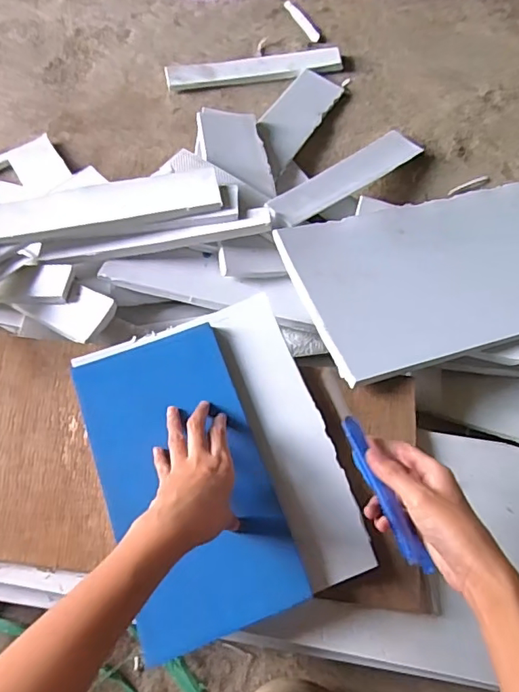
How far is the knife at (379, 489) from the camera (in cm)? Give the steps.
Edges: (321, 368), (427, 573)
Real size across the view ≈ 19.0 cm
Apparent size = sqrt((427 - 321)^2 + (573 - 368)^2) = 231 px
Focal length ≈ 520 px
Distance = focal length * real size / apparent size = 520 * 19.0 / 231 = 42.8 cm
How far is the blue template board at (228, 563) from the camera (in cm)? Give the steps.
Edges: (135, 347), (230, 634)
Real size across the view ≈ 29.1 cm
Apparent size = sqrt((230 - 135)^2 + (634 - 347)^2) = 302 px
Distance = focal length * real size / apparent size = 520 * 29.1 / 302 = 50.1 cm
